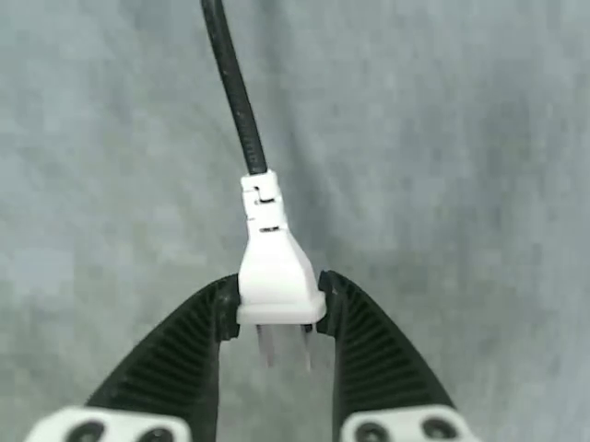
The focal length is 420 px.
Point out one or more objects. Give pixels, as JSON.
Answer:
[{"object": "white two-prong plug", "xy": [275, 271]}]

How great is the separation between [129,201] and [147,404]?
0.066 meters

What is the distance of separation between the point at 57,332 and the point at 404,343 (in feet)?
0.371

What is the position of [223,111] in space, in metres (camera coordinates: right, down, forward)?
(-0.020, -0.031, 0.124)

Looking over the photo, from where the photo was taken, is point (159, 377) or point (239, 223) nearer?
point (159, 377)

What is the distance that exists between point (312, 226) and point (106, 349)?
83 millimetres

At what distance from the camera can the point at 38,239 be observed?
127 mm

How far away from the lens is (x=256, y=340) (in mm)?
158

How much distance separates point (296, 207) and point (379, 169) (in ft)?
0.102

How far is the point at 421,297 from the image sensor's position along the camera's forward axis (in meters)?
0.165

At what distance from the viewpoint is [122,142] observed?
121 mm

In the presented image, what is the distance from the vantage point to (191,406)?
8.2 cm

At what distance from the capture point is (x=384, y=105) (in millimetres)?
134

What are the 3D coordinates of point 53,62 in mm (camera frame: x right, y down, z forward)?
(-63, -41, 110)

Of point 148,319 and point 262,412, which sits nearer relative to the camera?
point 148,319

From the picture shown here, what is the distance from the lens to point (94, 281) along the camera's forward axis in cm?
13.5

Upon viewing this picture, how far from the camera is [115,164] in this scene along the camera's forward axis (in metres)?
0.123
